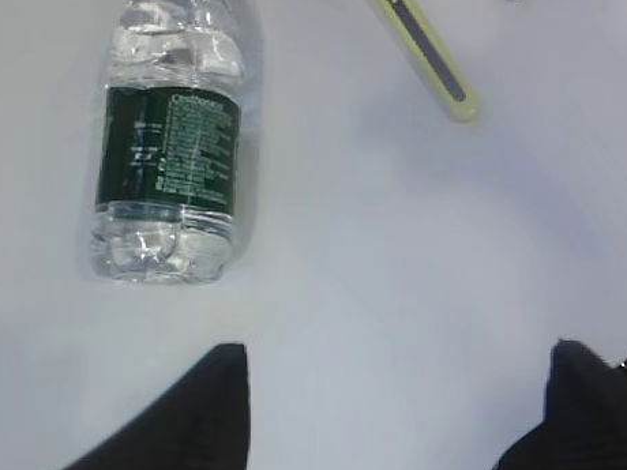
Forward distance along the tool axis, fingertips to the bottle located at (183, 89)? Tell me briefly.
0.192 m or so.
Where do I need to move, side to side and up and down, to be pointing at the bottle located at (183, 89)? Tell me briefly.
Move 0.092 m left and 0.018 m up.
